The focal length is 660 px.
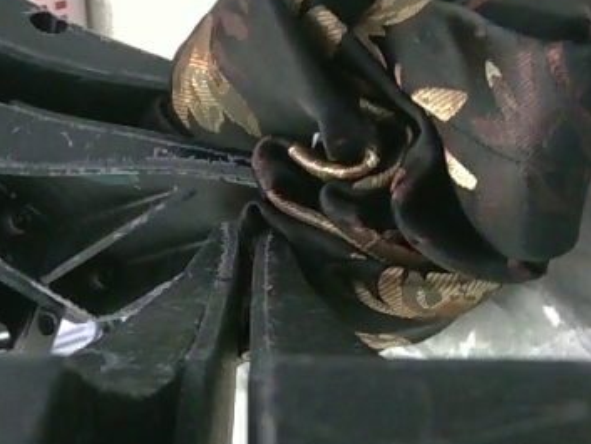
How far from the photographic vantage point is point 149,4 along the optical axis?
1.071 feet

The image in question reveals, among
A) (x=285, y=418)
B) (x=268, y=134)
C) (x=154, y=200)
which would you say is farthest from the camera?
(x=154, y=200)

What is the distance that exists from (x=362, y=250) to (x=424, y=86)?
0.034 metres

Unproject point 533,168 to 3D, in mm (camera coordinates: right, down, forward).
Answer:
(34, -8, 95)

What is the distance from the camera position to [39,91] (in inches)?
6.06

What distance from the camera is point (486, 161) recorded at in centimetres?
10.1

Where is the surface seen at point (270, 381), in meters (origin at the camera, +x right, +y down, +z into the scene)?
(-0.001, 0.008, 0.035)

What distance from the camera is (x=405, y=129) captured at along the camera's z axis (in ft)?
0.393

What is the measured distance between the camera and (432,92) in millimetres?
108

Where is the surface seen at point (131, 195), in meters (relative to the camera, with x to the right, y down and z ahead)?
(-0.040, -0.007, 0.158)

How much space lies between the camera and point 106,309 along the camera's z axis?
0.596 feet

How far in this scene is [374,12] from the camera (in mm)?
123

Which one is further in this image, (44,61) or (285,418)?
(44,61)

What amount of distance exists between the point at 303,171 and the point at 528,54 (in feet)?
0.165

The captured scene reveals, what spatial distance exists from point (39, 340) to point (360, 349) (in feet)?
0.411

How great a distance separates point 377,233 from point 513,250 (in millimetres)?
28

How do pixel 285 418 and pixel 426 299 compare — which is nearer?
pixel 285 418

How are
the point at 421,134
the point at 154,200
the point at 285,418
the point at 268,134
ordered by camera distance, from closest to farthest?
the point at 285,418, the point at 421,134, the point at 268,134, the point at 154,200

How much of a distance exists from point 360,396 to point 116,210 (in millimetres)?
137

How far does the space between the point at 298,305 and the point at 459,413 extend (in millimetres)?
64

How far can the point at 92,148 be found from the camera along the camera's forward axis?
0.471 ft

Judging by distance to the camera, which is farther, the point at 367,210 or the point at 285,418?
the point at 367,210

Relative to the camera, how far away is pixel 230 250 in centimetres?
12.4
